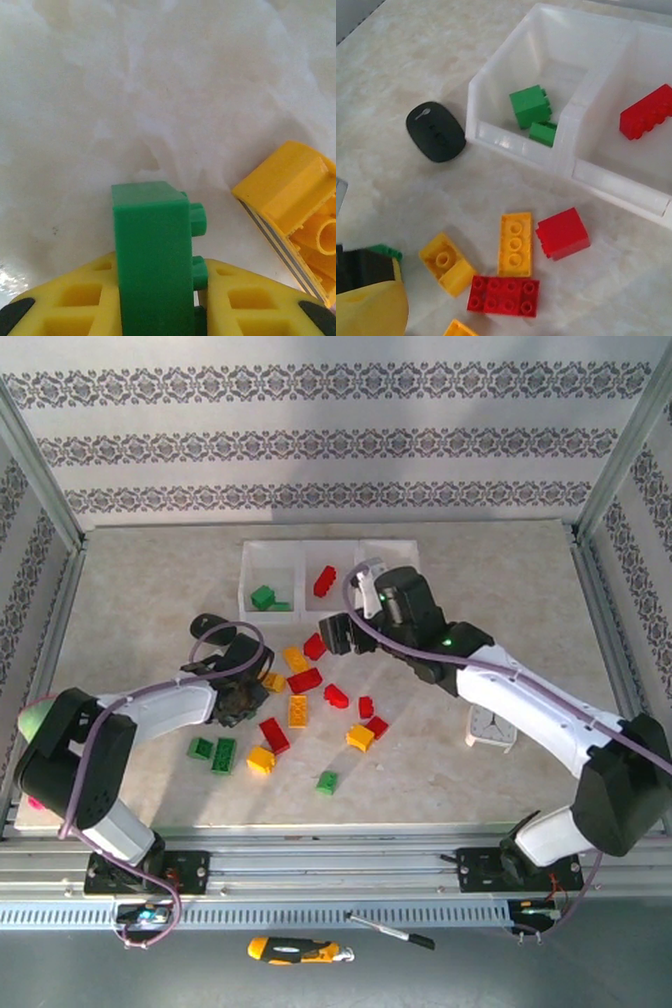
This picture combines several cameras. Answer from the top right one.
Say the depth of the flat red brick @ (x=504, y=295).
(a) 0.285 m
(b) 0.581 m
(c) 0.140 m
a
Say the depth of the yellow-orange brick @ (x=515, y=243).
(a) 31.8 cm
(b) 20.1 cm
a
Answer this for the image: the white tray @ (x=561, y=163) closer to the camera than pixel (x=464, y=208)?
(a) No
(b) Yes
b
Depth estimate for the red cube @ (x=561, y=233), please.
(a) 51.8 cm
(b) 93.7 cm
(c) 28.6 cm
c
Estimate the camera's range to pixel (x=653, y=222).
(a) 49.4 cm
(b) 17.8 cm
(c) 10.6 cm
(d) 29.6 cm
d
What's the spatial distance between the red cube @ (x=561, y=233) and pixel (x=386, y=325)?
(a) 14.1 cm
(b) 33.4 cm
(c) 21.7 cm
c
